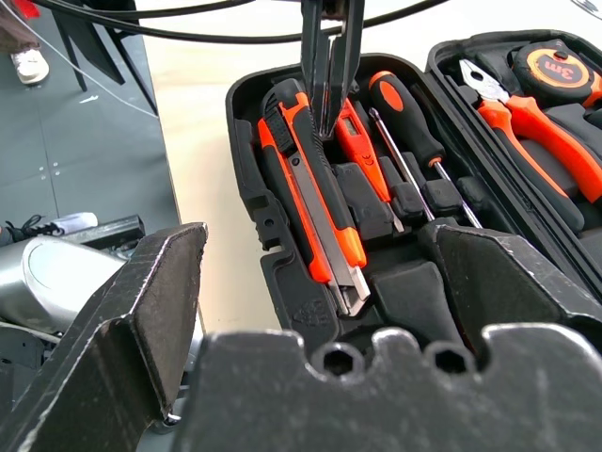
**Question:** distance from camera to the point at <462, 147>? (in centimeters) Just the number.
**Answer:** 22.8

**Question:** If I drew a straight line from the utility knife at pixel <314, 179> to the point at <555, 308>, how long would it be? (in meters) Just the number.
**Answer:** 0.155

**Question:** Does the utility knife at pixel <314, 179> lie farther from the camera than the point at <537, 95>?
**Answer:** No

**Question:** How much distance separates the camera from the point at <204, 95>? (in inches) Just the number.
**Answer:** 11.2

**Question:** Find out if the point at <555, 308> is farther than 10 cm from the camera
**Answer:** No

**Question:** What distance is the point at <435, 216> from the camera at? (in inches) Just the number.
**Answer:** 8.2

